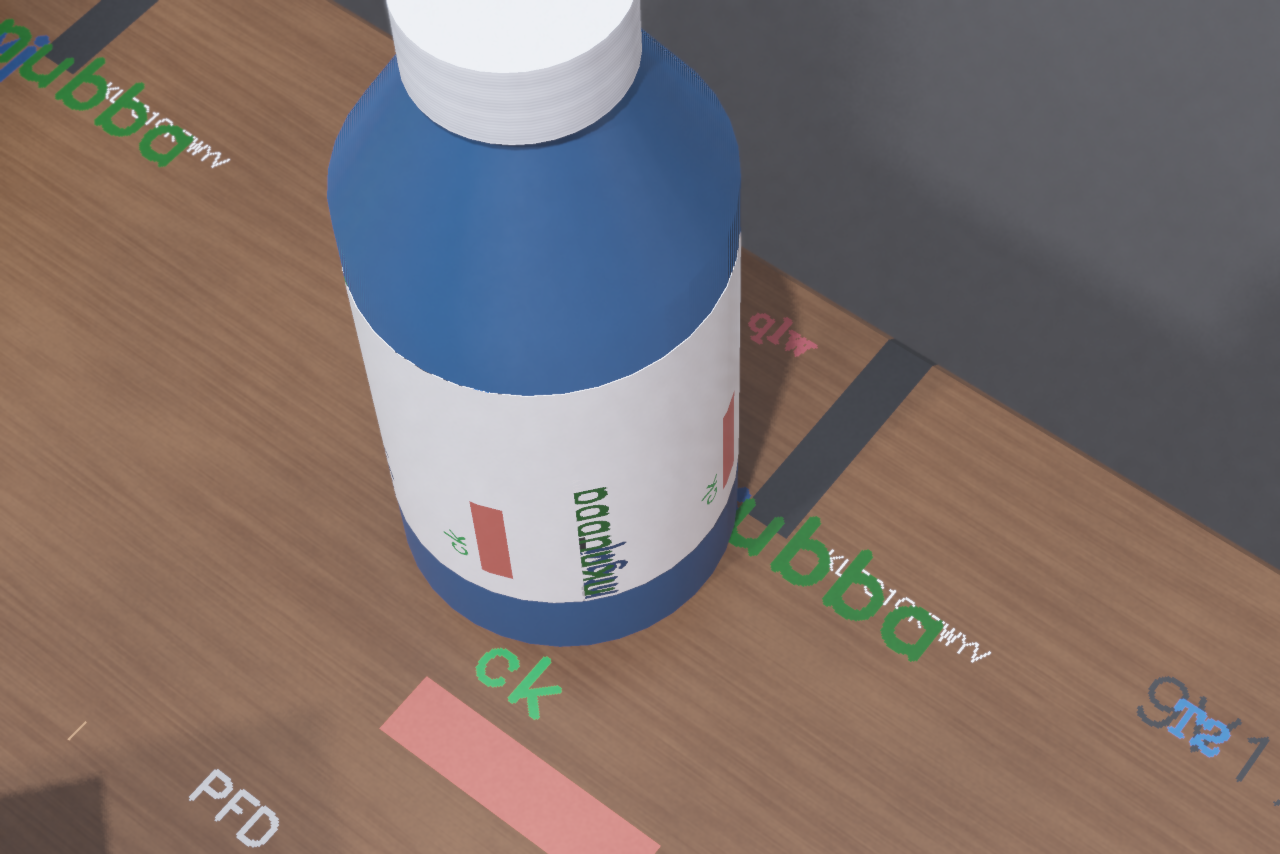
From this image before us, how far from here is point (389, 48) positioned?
42.8 cm

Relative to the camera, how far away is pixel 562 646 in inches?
14.23

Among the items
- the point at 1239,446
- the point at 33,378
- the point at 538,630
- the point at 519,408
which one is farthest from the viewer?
the point at 1239,446

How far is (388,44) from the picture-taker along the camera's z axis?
0.428 meters

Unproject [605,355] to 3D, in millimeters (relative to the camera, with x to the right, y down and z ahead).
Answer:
(-4, -9, 295)

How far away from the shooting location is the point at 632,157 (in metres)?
0.284

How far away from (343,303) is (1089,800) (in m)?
0.150

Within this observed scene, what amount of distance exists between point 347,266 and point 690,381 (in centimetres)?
4.9

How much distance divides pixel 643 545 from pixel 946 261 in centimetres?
49.2

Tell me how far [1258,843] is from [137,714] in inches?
6.71

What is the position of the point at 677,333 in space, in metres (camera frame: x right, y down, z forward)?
(0.005, -0.012, 0.301)

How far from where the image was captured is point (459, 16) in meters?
0.269

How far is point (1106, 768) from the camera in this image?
0.348 metres

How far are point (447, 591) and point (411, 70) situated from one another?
11.1 centimetres

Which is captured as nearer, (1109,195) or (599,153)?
(599,153)

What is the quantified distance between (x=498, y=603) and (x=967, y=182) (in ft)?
1.485

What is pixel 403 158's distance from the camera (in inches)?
11.25

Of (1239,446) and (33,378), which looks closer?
(33,378)

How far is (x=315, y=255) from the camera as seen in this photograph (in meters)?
0.403

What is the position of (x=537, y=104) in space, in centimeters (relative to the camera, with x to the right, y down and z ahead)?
(-1.2, -3.8, 27.0)

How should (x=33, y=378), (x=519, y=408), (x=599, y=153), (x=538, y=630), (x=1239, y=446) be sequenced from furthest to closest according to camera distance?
(x=1239, y=446), (x=33, y=378), (x=538, y=630), (x=519, y=408), (x=599, y=153)

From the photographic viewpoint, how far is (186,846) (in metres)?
0.346
